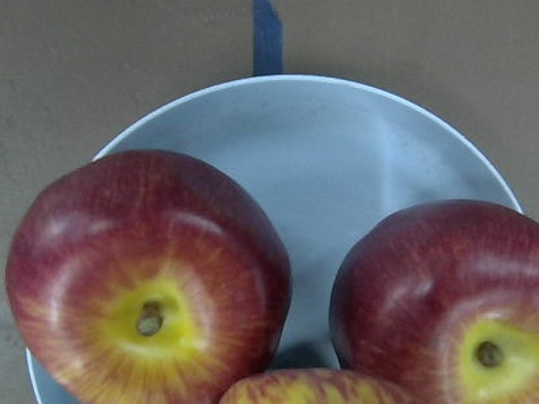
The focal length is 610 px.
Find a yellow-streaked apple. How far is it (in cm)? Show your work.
Pixel: (148, 268)
Edges: (43, 366), (253, 199)
Size in the image = sqrt((253 - 43)^2 + (366 - 199)^2) = 268 px
True size ≈ 7.1 cm
Depth = focal length * true size / size in the image = 610 * 7.1 / 268 = 16.2 cm
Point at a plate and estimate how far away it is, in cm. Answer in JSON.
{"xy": [332, 152], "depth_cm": 21.0}
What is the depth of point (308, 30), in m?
0.205
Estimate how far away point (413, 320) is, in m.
0.164
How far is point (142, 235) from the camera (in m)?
0.150
